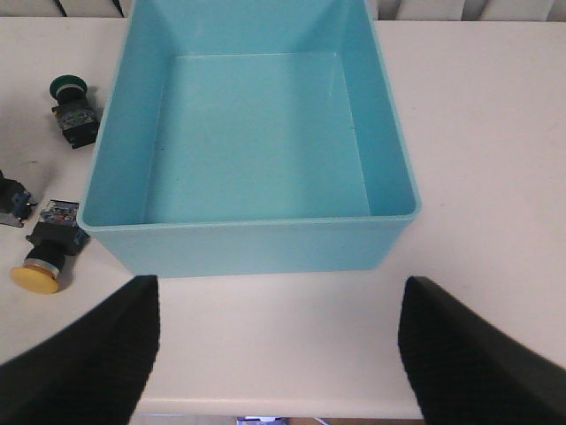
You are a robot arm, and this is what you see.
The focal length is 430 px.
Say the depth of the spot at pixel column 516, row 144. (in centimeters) The spot at pixel column 516, row 144 sits 48.0 cm from the camera.
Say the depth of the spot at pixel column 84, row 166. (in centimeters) The spot at pixel column 84, row 166 sits 45.8 cm from the camera.
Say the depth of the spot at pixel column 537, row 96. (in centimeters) The spot at pixel column 537, row 96 sits 52.1 cm from the camera.
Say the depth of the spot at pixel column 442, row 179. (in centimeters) The spot at pixel column 442, row 179 sits 45.2 cm from the camera.
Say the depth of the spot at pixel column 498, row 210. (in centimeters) The spot at pixel column 498, row 210 sits 43.4 cm from the camera.
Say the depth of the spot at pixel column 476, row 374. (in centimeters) The spot at pixel column 476, row 374 sits 7.9 cm from the camera.
